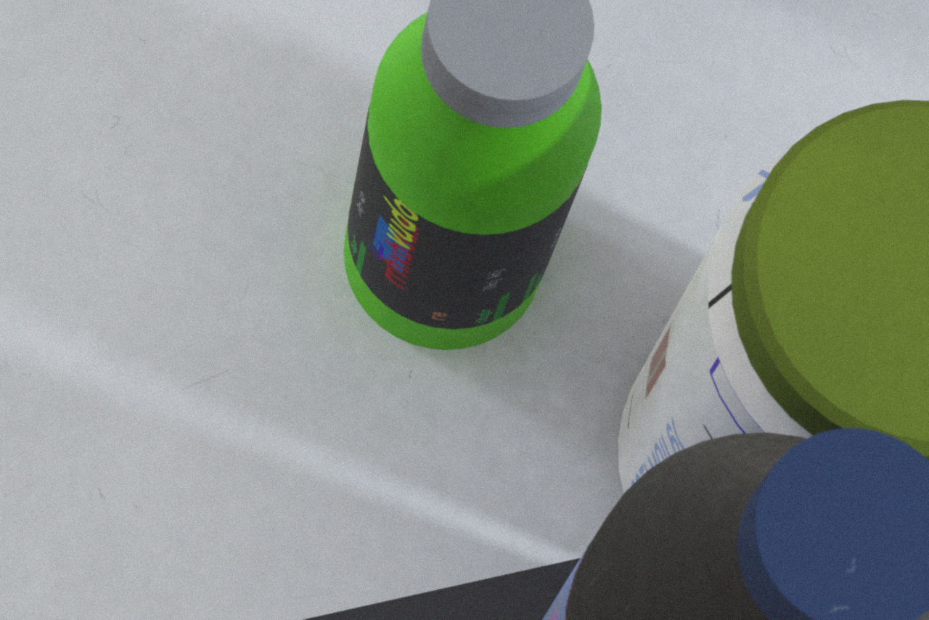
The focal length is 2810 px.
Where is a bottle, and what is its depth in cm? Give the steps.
Pixel: (470, 165)
Edge pixels: (361, 146), (578, 187)
Apparent size = √((578 - 361)² + (187 - 146)²) = 221 px
Actual size ≈ 4.4 cm
Depth = focal length · actual size / apparent size = 2810 · 4.4 / 221 = 55.9 cm
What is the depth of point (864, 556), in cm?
40.0
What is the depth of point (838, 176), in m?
0.492
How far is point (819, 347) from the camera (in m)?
0.482
